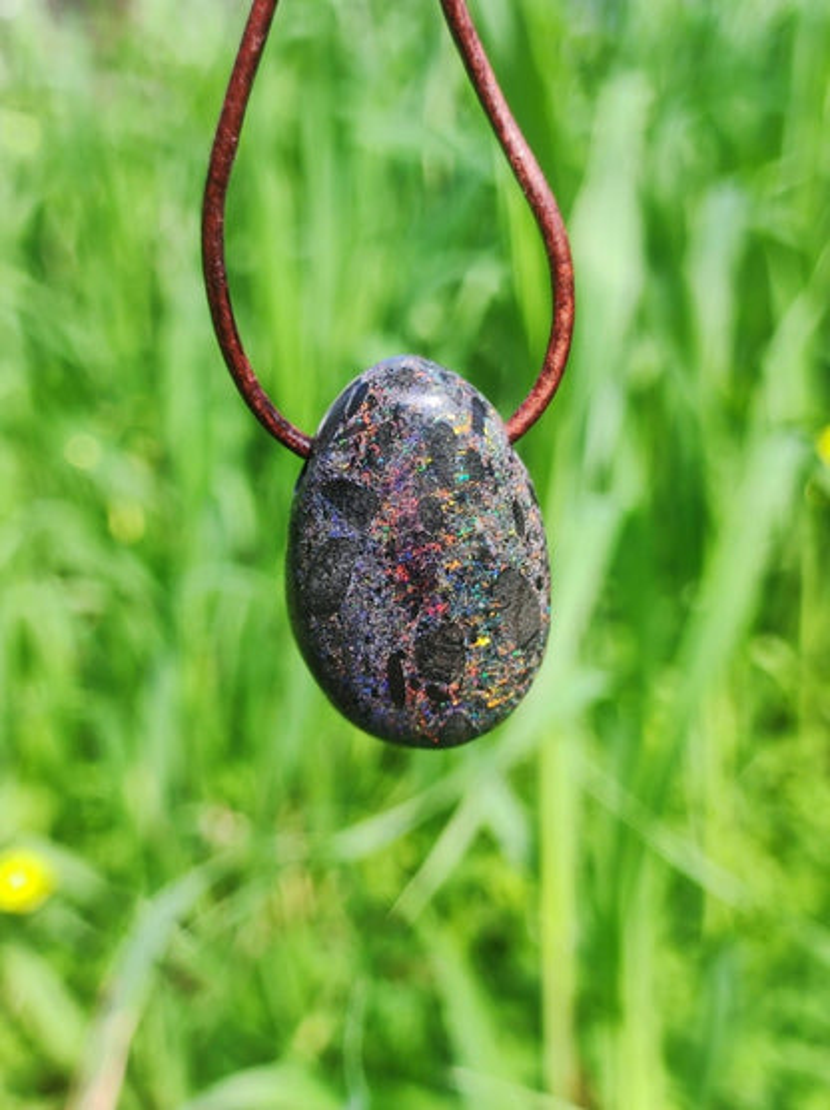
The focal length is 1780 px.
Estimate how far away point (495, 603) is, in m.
0.135
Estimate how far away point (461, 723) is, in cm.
13.6
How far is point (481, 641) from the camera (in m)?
0.135
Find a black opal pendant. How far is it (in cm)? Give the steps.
Pixel: (419, 559)
Opposite edges: (400, 360), (435, 743)
Span in pixels = sqrt((435 - 400)^2 + (743 - 360)^2) = 385 px
Physical span ≈ 2.9 cm
Depth = focal length * physical span / span in pixels = 1780 * 2.9 / 385 = 13.4 cm
